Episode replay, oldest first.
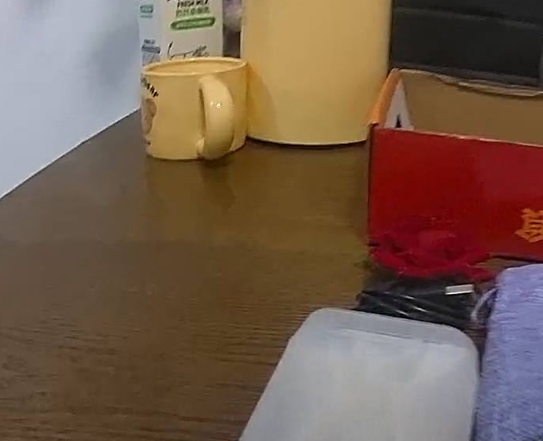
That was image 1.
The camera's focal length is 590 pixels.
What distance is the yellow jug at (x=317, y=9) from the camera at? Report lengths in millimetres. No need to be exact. 489
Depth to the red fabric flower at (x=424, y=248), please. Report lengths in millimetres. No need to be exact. 283
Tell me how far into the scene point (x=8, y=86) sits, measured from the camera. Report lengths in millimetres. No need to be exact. 873
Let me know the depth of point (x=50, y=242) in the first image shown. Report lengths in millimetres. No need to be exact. 375
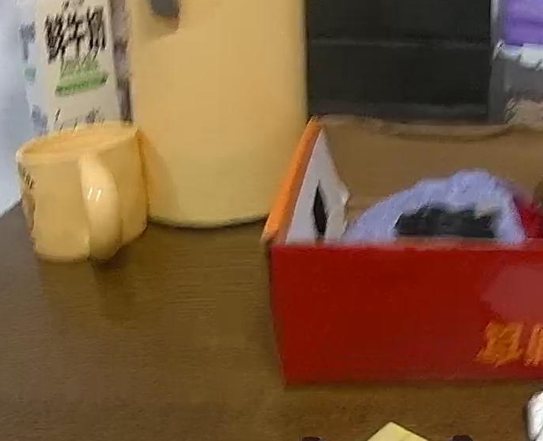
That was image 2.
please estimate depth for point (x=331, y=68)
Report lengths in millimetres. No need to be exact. 547
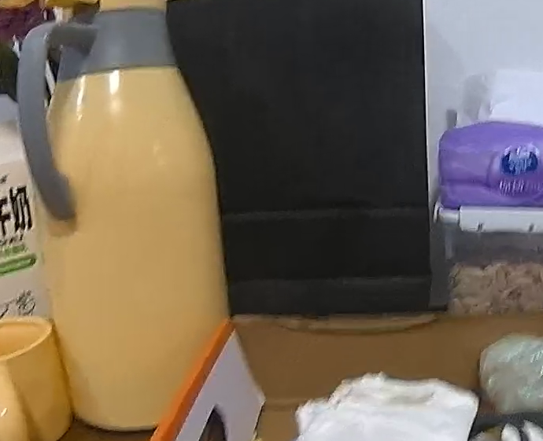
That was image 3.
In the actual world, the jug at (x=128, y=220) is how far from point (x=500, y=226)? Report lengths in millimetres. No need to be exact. 293
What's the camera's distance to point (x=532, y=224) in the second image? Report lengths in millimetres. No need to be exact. 299
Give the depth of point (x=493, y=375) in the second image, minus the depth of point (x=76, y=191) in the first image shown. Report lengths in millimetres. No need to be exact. -219
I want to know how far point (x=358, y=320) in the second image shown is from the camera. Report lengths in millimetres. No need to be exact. 236
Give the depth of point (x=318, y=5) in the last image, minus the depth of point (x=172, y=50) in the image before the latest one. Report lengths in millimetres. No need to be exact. 83
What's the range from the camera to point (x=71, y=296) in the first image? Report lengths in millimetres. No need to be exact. 308
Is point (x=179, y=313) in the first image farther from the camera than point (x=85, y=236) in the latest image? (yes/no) No.
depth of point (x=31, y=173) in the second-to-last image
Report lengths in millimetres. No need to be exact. 397
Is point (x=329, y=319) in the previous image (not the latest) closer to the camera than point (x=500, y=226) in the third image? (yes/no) Yes.
